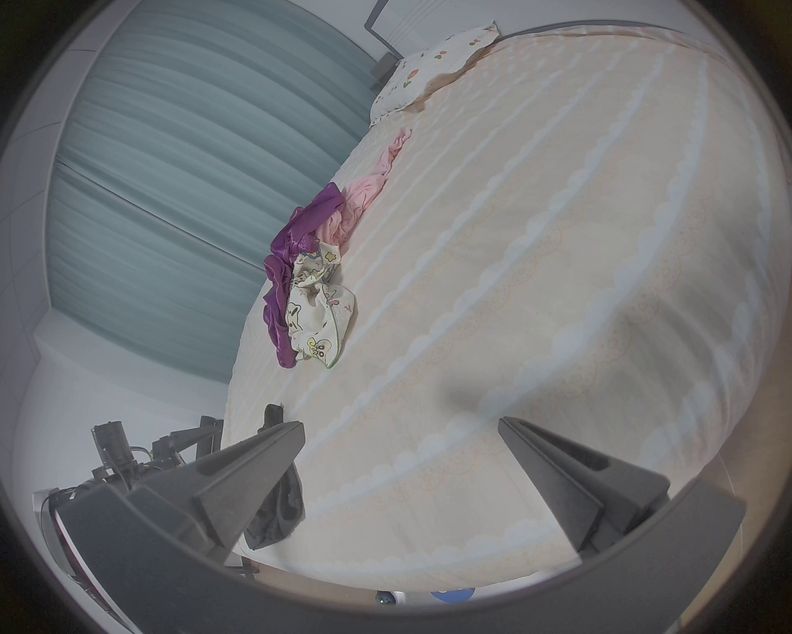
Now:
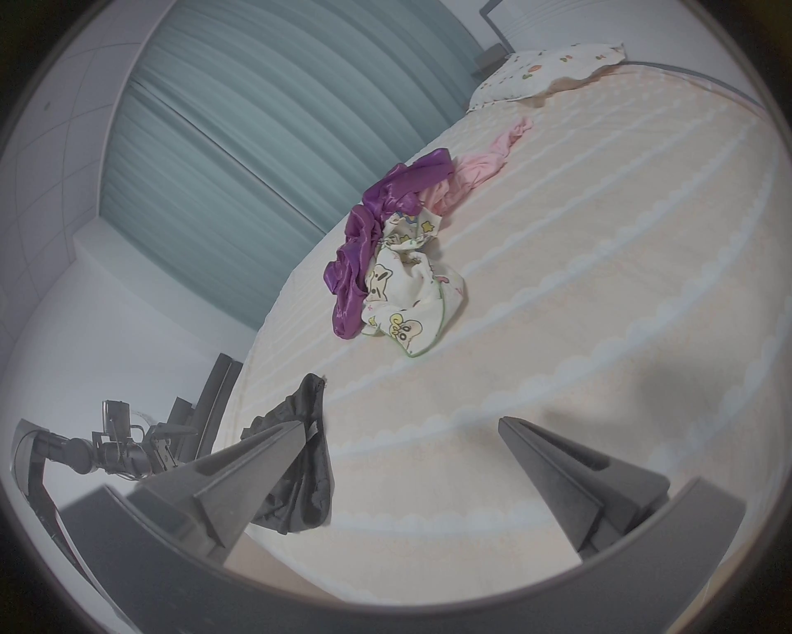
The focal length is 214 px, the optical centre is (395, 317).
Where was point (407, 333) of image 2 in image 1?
[323, 350]
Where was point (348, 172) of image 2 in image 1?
[276, 209]
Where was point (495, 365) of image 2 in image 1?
[373, 358]
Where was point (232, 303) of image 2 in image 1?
[199, 363]
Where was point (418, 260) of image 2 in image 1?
[318, 291]
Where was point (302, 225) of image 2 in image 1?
[245, 270]
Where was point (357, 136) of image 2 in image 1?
[276, 174]
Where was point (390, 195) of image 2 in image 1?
[292, 239]
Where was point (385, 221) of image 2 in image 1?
[293, 262]
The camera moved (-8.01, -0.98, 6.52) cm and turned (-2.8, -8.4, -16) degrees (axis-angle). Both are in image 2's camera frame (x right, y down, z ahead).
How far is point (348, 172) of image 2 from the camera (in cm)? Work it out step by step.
Same point in image 1: (276, 209)
Lens distortion: too large to triangulate
Estimated depth ≈ 127.7 cm
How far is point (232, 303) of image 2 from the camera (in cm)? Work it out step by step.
Same point in image 1: (199, 363)
Lens distortion: too large to triangulate
Estimated depth ≈ 205.3 cm
